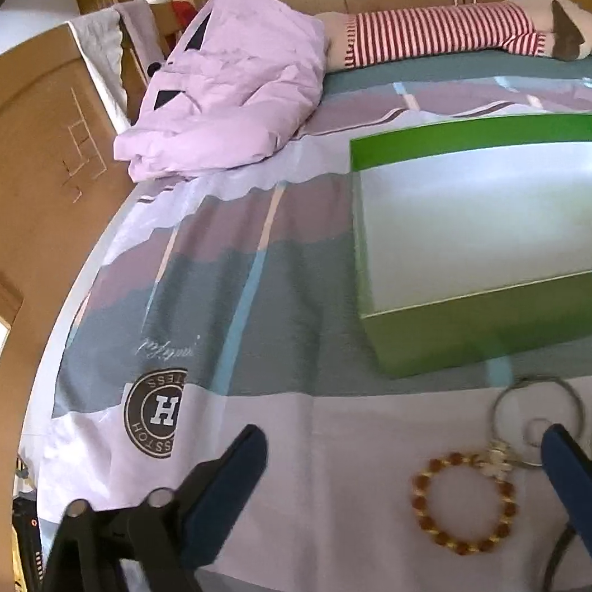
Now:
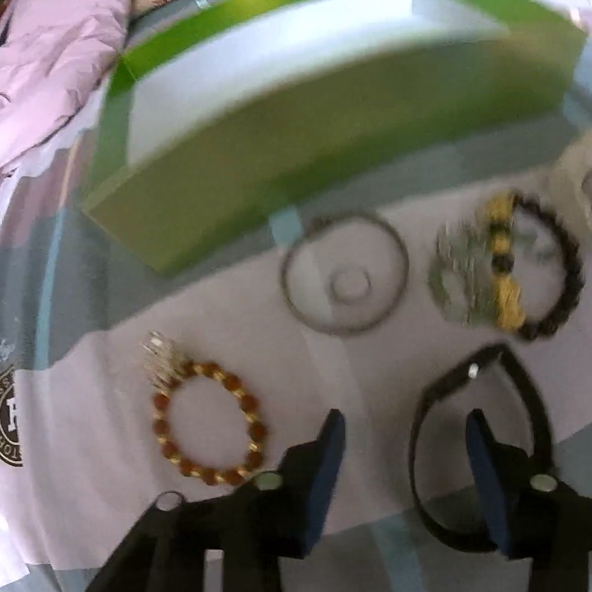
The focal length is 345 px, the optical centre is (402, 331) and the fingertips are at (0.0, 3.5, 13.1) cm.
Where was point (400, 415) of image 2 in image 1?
[552, 532]
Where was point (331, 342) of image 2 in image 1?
[519, 472]
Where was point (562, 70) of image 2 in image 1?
out of view
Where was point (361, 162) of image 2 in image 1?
[564, 337]
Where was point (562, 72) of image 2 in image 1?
out of view
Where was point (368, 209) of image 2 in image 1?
[563, 379]
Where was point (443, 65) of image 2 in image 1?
out of view
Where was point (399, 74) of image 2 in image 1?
out of view
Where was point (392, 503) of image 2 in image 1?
[524, 589]
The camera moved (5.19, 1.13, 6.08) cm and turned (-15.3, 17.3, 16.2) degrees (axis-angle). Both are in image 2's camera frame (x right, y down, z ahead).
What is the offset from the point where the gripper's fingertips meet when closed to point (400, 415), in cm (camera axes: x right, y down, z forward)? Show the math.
Match in image 1: (552, 532)
Lens distortion: too large to triangulate
Estimated depth ≈ 13.6 cm
Right of the camera = (x − centre x) × depth / focal length = (400 − 402) × 13.6 / 345 = -0.1 cm
Down from the camera = (y − centre y) × depth / focal length = (415 − 331) × 13.6 / 345 = 3.3 cm
Offset = (right, down, depth) − fingertips = (-0.1, 3.3, 13.6) − (0.0, 3.5, 13.1) = (-0.1, -0.2, 0.5) cm
If I closed now, would that point be between the fingertips? maybe
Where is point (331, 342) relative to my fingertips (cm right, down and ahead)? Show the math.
Match in image 1: (519, 472)
Lens distortion: too large to triangulate
Estimated depth ≈ 14.5 cm
Right of the camera = (x − centre x) × depth / focal length = (331 − 402) × 14.5 / 345 = -3.0 cm
Down from the camera = (y − centre y) × depth / focal length = (342 − 331) × 14.5 / 345 = 0.5 cm
Offset = (right, down, depth) − fingertips = (-3.0, 0.5, 14.5) − (0.0, 3.5, 13.1) = (-3.0, -3.0, 1.4) cm
If I closed now, would that point be between the fingertips? no
